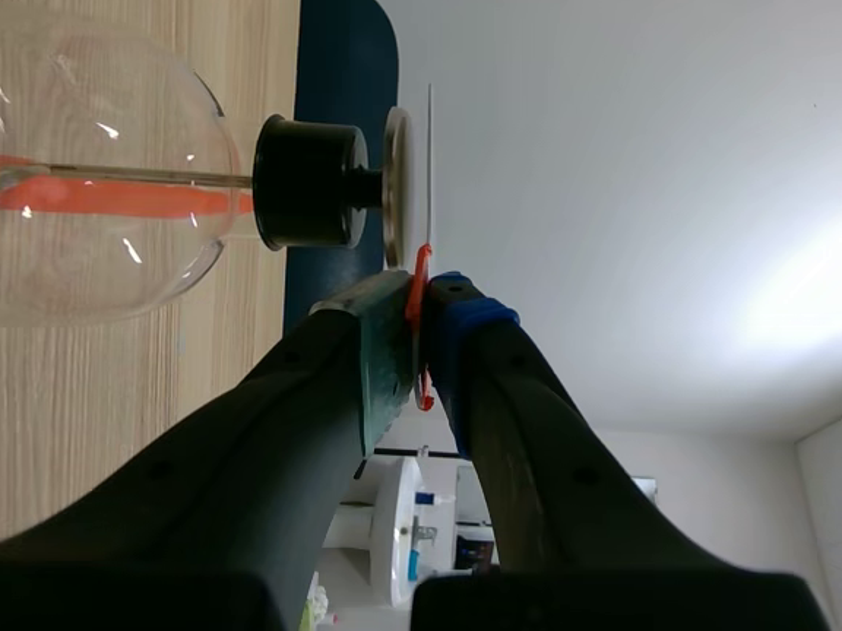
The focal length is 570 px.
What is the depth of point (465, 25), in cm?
97.6
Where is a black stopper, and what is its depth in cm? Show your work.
Location: (315, 186)
Edges: (253, 182), (380, 182)
Apparent span = 380 - 253 = 127 px
True span: about 3.3 cm
Distance = focal length * true span / apparent span = 570 * 3.3 / 127 = 14.8 cm
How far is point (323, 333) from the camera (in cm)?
9.7
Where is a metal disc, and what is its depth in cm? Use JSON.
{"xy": [396, 196], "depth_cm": 15.1}
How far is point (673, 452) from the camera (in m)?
2.443
